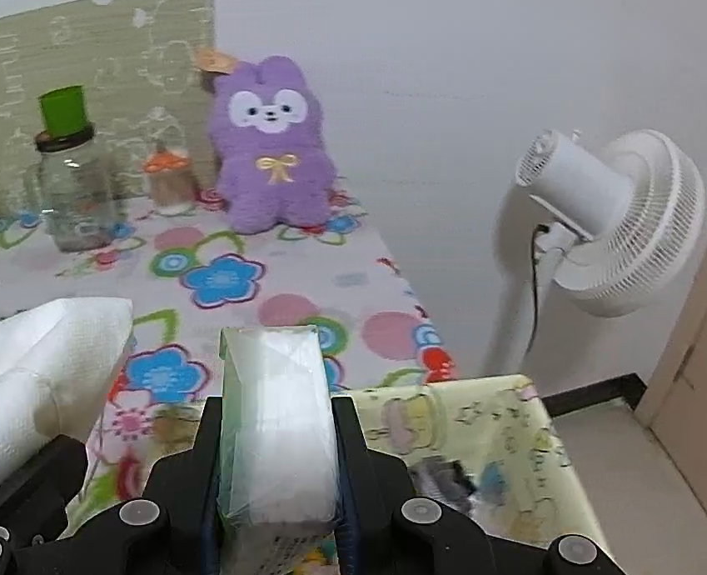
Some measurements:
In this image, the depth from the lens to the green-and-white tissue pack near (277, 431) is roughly nine centimetres.
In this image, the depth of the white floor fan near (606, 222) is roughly sixty-five centimetres.
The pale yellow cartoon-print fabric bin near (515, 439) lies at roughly twenty-six centimetres from the camera.
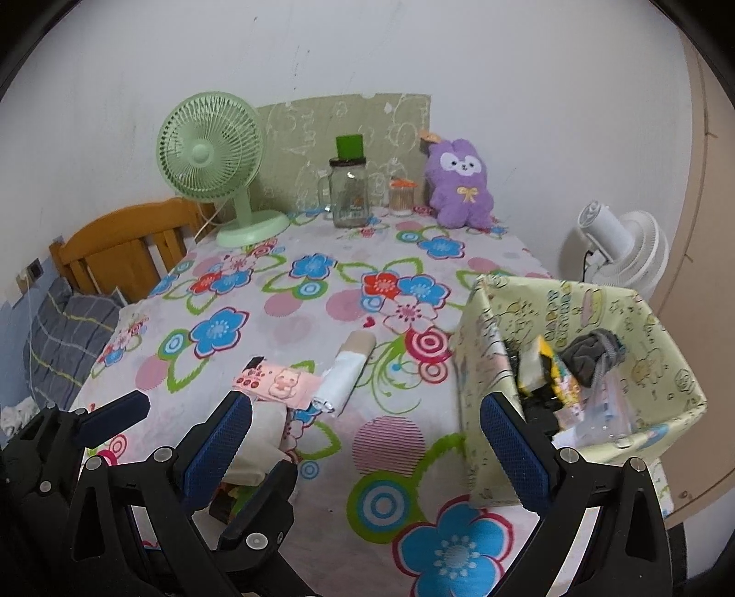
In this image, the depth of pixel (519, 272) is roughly forty centimetres.
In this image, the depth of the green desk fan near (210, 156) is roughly thirty-seven centimetres.
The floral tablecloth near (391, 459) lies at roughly twenty centimetres from the camera.
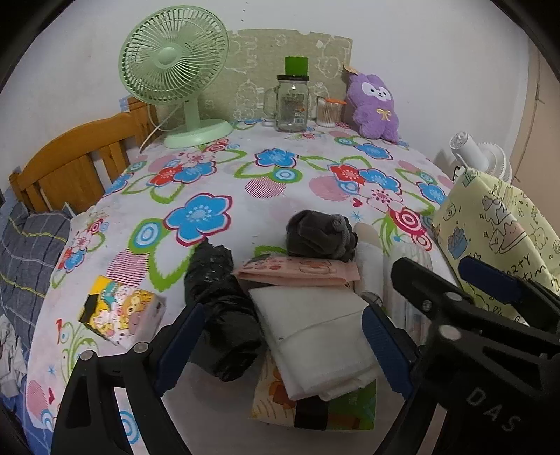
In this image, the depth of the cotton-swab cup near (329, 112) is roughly forty-seven centimetres.
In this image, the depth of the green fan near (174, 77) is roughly twenty-six centimetres.
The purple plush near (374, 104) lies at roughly forty-two centimetres from the camera.
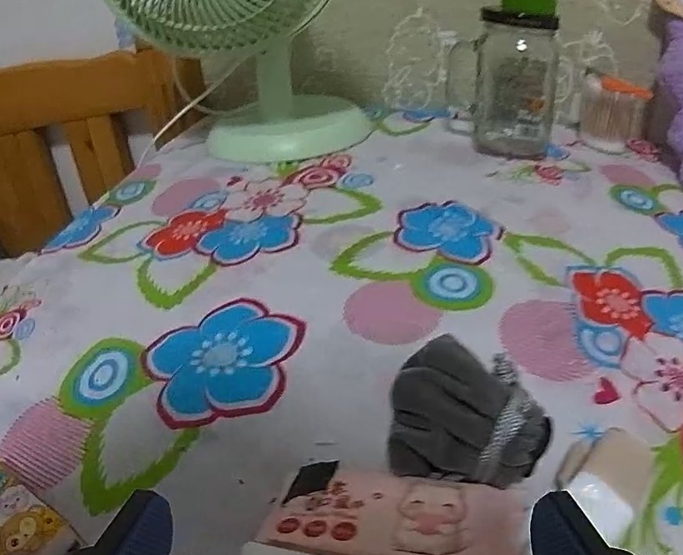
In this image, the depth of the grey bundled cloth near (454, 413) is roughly seventeen centimetres.
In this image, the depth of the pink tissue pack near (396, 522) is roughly sixteen centimetres.
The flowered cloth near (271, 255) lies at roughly thirty-three centimetres from the camera.
